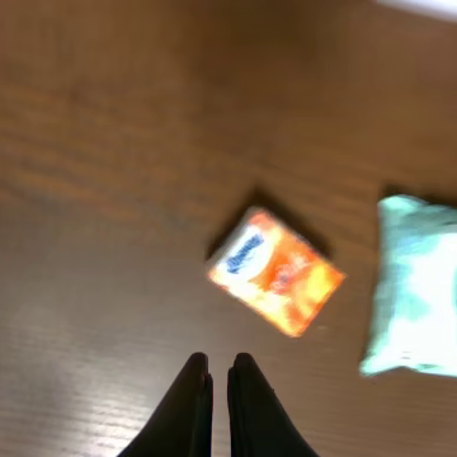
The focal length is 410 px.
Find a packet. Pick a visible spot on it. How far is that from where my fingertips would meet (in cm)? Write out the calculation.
Where the fingertips would meet: pixel (213, 375), depth ≈ 9.5 cm
Packet: pixel (269, 268), depth ≈ 25.7 cm
Forward = object depth - fingertip depth = 25.7 - 9.5 = 16.2 cm
Right of the fingertips ≈ 3.3 cm
Down from the fingertips ≈ -1.0 cm
Distance = √(forward² + right² + down²) = √(16.2² + 3.3² + (-1.0)²) = 16.6 cm
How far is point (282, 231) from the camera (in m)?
0.258
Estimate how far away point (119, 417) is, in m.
0.284
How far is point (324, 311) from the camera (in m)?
0.296
